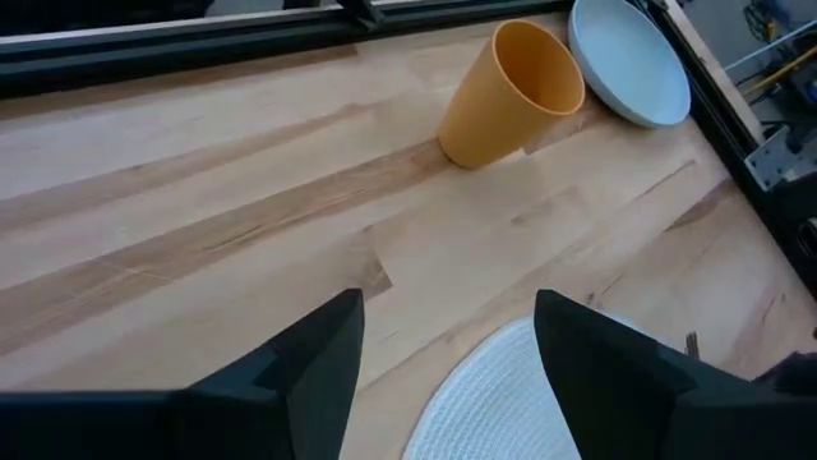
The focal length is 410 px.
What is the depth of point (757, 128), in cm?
62.3
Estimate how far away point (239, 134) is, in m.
0.282
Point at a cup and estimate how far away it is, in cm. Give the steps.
Pixel: (529, 51)
Edge pixels: (466, 74), (547, 127)
Span in pixels = √((547 − 466)² + (127 − 74)²) = 97 px
True span ≈ 6.9 cm
Depth = focal length × true span ÷ span in pixels = 410 × 6.9 ÷ 97 = 29.2 cm
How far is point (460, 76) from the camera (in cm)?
39.5
